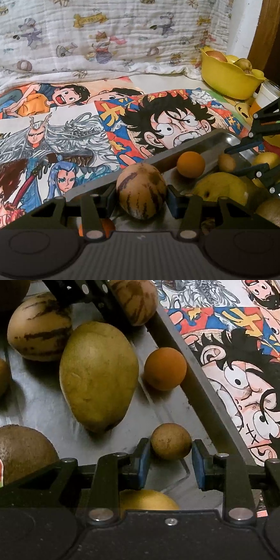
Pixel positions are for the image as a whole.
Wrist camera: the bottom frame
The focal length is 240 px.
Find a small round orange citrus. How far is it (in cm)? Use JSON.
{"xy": [166, 368], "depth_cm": 18.1}
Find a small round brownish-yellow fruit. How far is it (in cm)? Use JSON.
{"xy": [171, 441], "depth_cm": 14.5}
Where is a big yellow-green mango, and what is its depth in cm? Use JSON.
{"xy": [99, 376], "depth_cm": 13.2}
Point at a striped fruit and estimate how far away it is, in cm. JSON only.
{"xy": [134, 298], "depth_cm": 18.5}
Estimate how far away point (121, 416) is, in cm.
14.4
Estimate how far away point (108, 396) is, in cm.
13.5
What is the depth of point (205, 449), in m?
0.12
